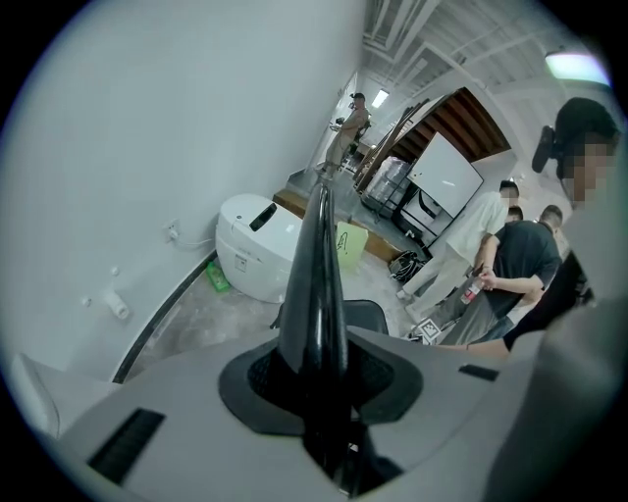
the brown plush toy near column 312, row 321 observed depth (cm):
not found
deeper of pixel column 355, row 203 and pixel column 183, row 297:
pixel column 355, row 203
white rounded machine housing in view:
yep
